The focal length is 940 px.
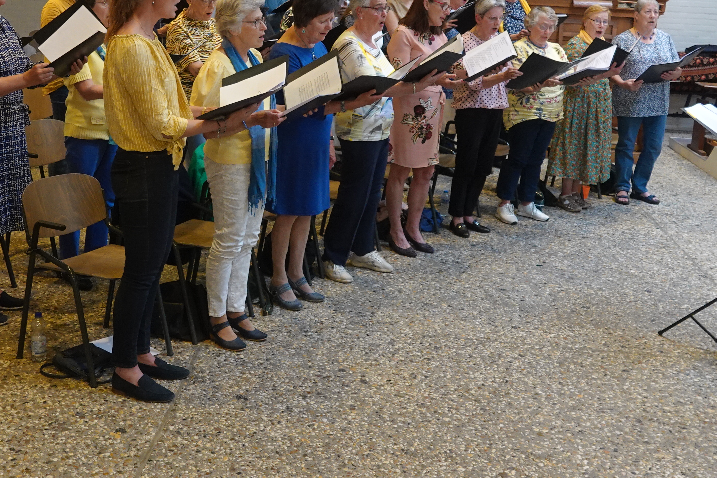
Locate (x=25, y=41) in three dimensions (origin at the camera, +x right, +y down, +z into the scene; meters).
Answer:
(-1.64, -0.97, 4.45)

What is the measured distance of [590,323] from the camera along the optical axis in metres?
4.90

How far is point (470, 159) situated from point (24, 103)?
3.00 metres

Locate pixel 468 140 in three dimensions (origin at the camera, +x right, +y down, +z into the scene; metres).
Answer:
(0.70, -0.64, 6.07)

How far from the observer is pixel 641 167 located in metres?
7.40

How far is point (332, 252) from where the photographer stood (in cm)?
523

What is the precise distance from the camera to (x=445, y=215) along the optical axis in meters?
6.63

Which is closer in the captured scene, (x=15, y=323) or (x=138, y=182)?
(x=138, y=182)

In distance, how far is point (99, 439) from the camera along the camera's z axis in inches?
133

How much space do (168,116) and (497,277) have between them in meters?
2.78

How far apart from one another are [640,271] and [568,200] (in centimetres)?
140

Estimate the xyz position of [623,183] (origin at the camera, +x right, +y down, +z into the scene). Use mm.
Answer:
(2014, -435, 7354)

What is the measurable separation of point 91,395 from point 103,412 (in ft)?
0.51

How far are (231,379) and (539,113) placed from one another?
3275mm

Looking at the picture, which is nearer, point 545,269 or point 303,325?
point 303,325

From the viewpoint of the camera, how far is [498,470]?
346cm

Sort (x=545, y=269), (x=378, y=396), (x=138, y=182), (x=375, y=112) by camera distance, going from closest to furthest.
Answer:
1. (x=138, y=182)
2. (x=378, y=396)
3. (x=375, y=112)
4. (x=545, y=269)

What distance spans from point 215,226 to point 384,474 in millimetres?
1331

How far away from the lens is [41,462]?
10.5ft

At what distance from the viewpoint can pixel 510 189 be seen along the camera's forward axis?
6.65 metres

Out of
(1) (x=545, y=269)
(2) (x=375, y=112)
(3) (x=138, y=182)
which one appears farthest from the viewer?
(1) (x=545, y=269)

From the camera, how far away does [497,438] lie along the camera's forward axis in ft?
12.1

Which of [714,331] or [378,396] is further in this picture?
[714,331]
